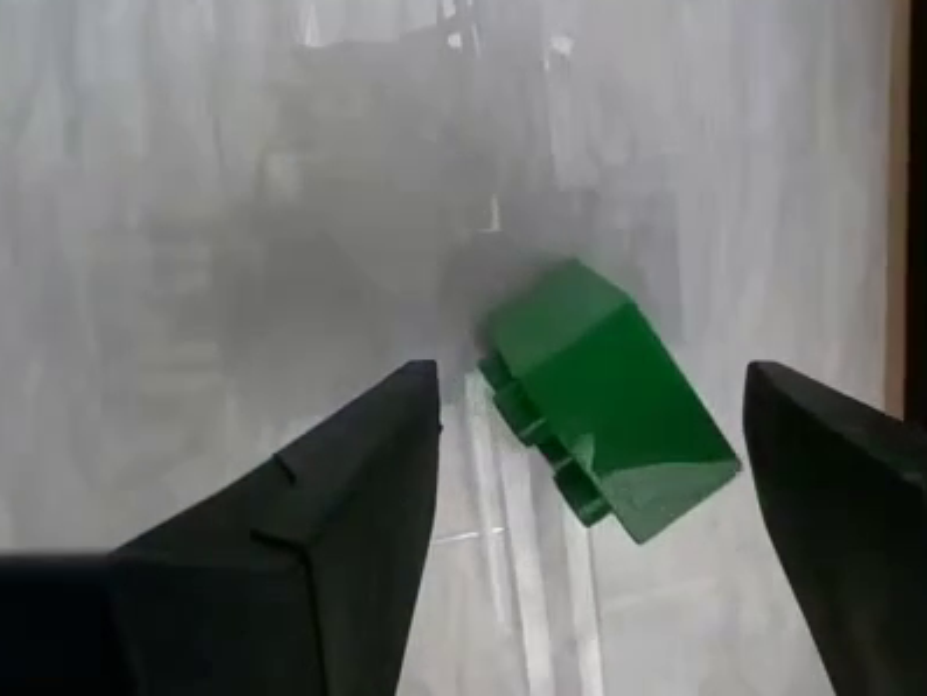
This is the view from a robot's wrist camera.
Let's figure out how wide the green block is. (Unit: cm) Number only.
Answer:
2.4
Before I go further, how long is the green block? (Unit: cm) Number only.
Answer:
4.5
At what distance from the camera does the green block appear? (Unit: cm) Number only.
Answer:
11.0
